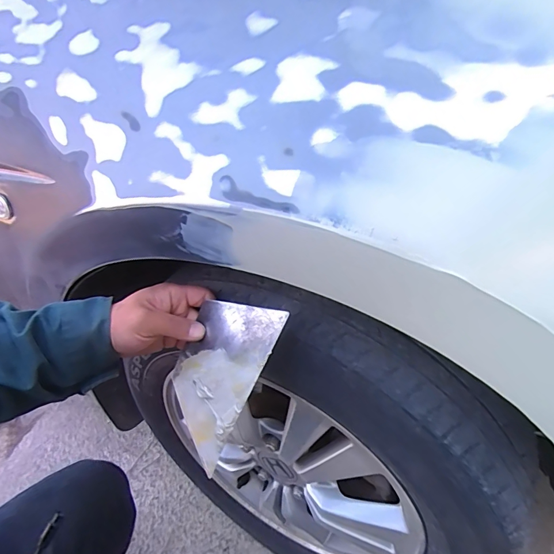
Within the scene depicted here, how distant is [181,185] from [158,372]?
36.4 cm

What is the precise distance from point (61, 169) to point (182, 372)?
0.827 feet

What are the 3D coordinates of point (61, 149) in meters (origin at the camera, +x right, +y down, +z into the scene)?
(-0.223, -0.132, 0.393)

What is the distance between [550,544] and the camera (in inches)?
28.05

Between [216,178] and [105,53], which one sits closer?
[216,178]

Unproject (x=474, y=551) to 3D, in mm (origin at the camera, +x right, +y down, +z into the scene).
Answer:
(208, 288, 398)

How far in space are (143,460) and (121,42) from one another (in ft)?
3.011

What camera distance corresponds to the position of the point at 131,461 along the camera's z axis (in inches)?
37.38

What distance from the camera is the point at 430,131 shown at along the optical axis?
0.252 metres

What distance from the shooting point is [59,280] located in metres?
0.487

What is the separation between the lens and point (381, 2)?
290mm

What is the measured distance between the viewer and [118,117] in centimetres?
35.0

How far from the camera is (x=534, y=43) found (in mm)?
252

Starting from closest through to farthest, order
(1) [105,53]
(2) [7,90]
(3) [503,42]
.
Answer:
(3) [503,42], (1) [105,53], (2) [7,90]

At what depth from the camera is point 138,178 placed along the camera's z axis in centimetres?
34.3

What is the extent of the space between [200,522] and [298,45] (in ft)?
2.917

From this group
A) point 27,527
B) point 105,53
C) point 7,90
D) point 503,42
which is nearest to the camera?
point 503,42

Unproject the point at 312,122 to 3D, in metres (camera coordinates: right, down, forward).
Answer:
(0.026, -0.112, 0.276)

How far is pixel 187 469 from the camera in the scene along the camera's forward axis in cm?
74.1

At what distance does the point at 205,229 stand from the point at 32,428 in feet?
3.582

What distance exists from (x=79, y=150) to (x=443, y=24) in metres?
0.339

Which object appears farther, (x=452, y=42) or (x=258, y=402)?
(x=258, y=402)

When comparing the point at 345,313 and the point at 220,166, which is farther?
the point at 345,313
